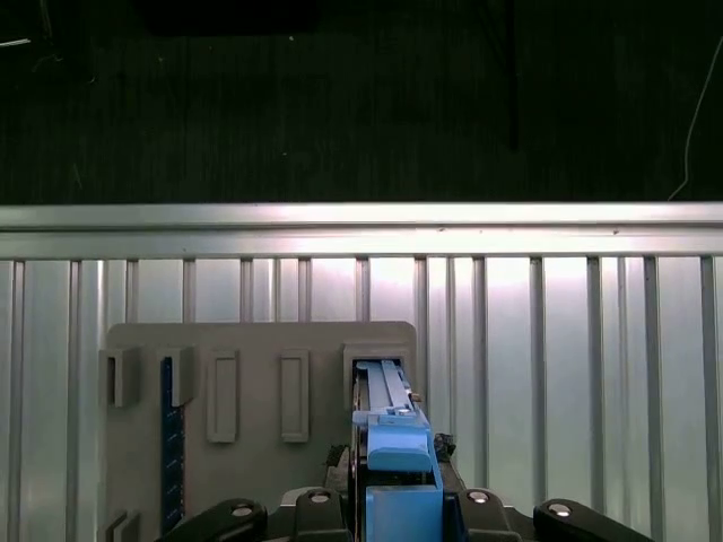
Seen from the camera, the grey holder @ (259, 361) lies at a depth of 29.2 cm.
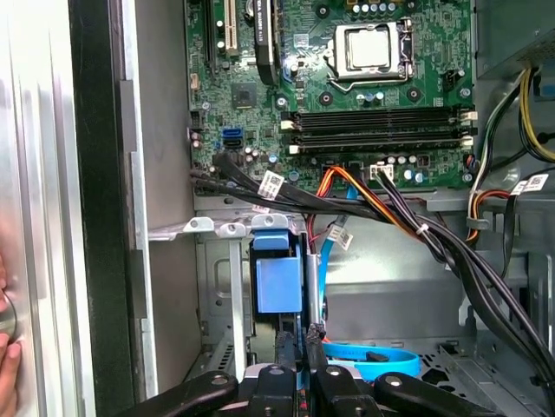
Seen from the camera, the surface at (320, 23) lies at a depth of 29.4 cm.
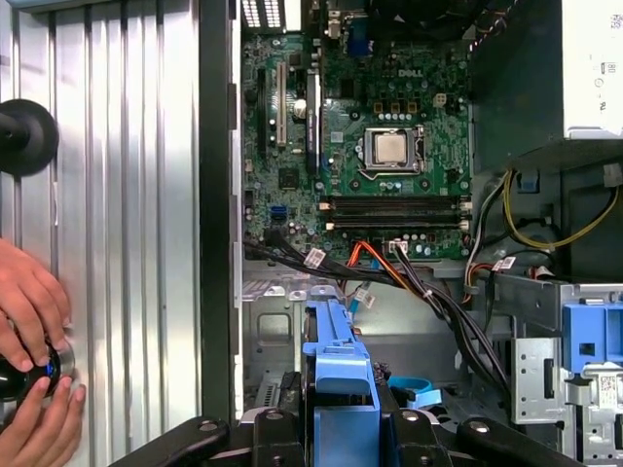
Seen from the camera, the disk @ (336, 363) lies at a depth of 12.6 cm.
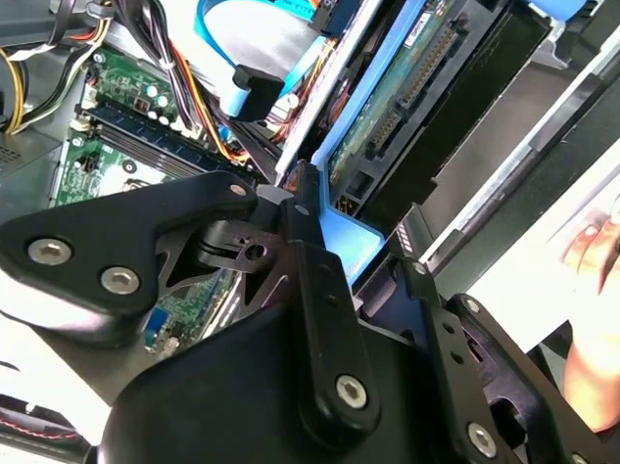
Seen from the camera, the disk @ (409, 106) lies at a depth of 12.8 cm.
